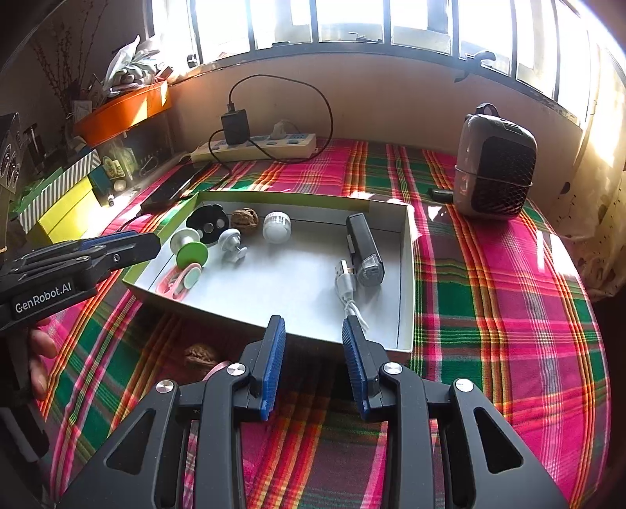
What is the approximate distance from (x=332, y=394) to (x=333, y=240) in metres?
0.145

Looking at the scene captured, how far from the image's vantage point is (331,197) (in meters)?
0.231

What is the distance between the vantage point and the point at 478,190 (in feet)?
0.727

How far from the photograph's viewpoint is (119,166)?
0.393 metres

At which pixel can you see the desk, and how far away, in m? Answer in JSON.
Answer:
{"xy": [488, 274], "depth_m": 0.196}

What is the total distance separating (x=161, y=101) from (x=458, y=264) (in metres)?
0.642

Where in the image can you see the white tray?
(407, 274)

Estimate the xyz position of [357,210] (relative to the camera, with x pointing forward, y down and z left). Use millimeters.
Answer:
(234, -52, -46)

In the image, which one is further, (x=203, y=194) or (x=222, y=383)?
(x=203, y=194)

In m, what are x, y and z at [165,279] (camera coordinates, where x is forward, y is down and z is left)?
(0.194, 0.016, 0.135)

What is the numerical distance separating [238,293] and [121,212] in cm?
34.6

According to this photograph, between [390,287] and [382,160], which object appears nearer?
[390,287]

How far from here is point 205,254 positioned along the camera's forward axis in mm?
218

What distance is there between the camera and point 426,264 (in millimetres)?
211

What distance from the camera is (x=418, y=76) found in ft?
1.067

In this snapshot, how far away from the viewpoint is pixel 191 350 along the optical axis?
143 millimetres

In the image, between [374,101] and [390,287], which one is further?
[374,101]

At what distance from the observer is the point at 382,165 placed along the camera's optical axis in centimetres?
36.7

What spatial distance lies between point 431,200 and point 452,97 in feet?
0.887
